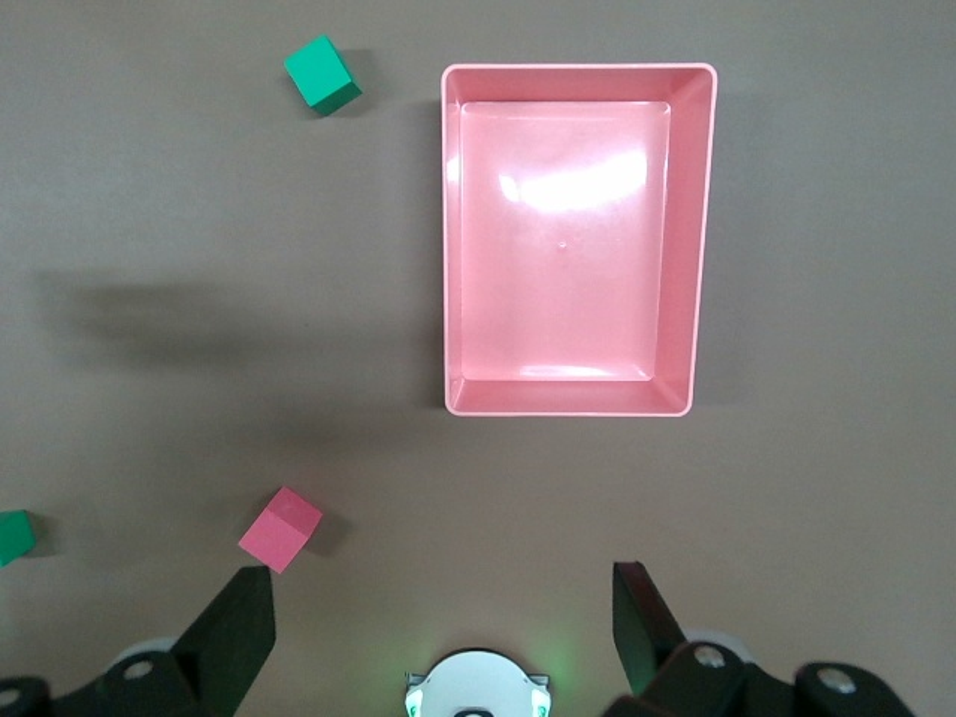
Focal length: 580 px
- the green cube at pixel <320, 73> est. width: 2.0 inches.
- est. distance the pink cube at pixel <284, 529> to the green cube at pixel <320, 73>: 19.0 inches.
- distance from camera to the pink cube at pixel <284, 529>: 25.6 inches.
